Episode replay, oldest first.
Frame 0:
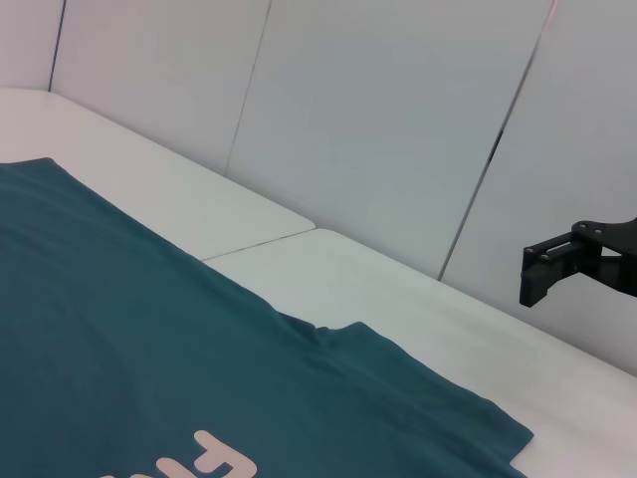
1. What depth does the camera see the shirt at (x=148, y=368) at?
~0.427 m
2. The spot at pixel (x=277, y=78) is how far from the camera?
~0.899 m
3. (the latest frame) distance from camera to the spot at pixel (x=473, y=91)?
~0.785 m
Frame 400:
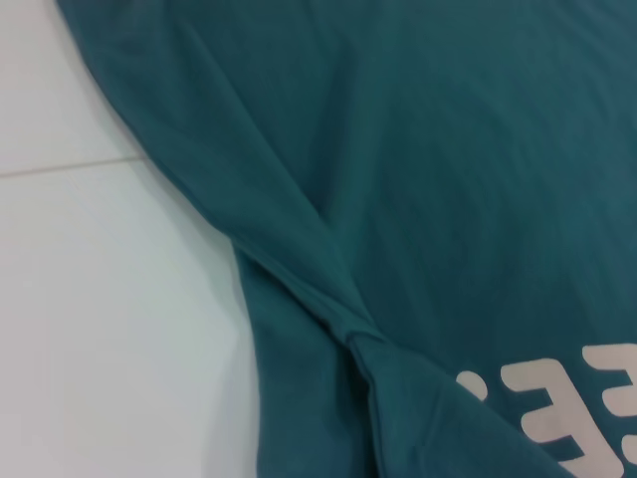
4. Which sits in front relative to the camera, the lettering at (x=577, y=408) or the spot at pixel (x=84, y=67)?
the lettering at (x=577, y=408)
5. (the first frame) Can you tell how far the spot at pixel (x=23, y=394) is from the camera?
~0.364 m
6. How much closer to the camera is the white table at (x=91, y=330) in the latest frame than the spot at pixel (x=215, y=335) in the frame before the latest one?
0.259 m
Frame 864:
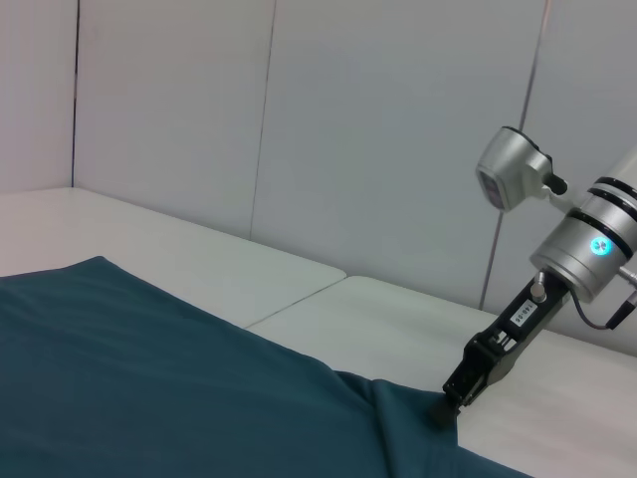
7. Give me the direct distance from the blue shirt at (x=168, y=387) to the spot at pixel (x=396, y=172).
~0.472 m
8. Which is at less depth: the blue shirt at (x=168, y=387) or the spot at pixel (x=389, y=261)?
the blue shirt at (x=168, y=387)
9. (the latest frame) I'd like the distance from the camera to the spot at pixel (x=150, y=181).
~1.043 m
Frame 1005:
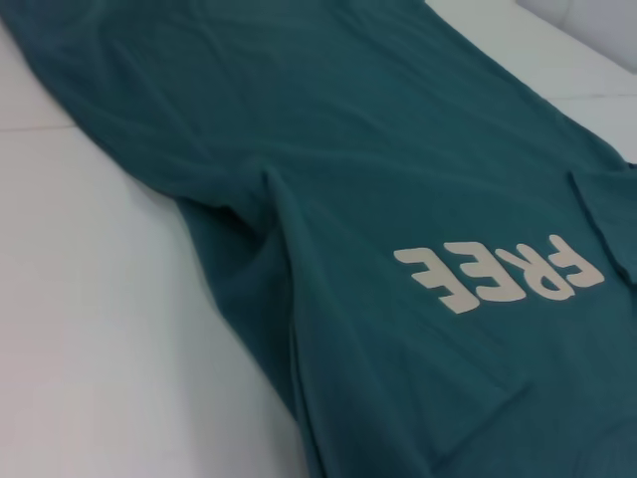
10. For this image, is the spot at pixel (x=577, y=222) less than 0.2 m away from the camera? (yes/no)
no
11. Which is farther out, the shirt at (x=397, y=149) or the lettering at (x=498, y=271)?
the shirt
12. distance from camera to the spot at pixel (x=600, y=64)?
~0.832 m
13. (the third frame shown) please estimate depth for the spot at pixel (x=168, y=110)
~1.000 m
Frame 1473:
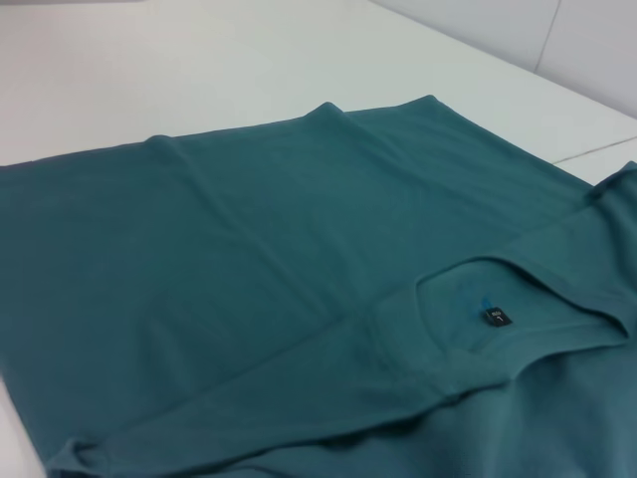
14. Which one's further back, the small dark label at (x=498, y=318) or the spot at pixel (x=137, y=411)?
the small dark label at (x=498, y=318)
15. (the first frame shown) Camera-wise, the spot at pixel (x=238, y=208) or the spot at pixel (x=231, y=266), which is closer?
the spot at pixel (x=231, y=266)
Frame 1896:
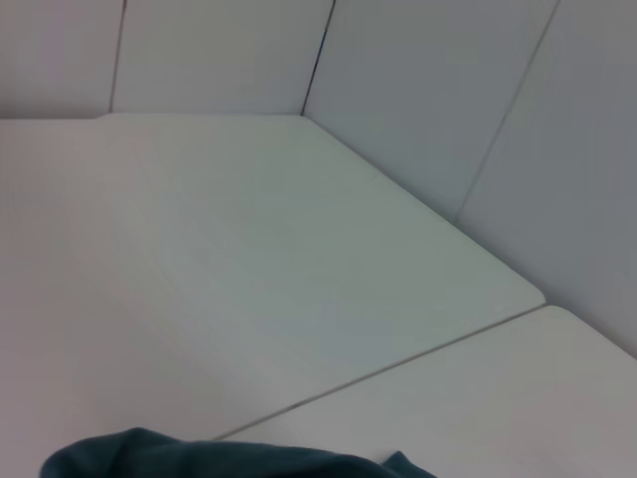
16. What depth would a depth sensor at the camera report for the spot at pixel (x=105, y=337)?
~0.534 m
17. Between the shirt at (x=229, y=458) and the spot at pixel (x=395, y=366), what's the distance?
~0.224 m
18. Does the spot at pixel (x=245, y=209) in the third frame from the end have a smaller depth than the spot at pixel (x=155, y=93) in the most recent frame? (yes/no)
yes
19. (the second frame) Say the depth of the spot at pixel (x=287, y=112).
~0.330 m
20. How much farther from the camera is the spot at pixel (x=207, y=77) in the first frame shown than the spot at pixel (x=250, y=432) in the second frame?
0.726 m
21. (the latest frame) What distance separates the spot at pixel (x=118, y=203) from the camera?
~0.715 m
